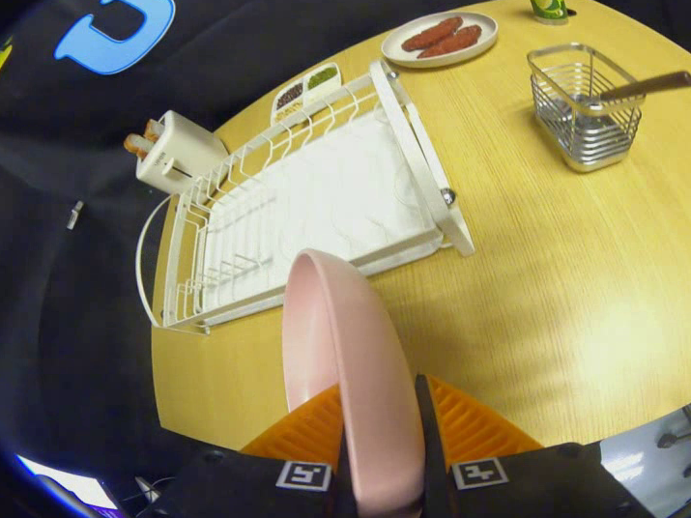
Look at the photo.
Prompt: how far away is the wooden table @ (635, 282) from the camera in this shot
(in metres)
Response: 0.181m

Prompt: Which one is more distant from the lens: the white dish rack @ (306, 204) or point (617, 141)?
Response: the white dish rack @ (306, 204)

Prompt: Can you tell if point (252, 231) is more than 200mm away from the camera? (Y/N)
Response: Y

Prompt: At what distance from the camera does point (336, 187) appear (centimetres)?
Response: 37.9cm

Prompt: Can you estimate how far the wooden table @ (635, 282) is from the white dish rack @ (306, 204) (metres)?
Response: 0.376m

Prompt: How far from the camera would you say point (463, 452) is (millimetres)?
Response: 73mm

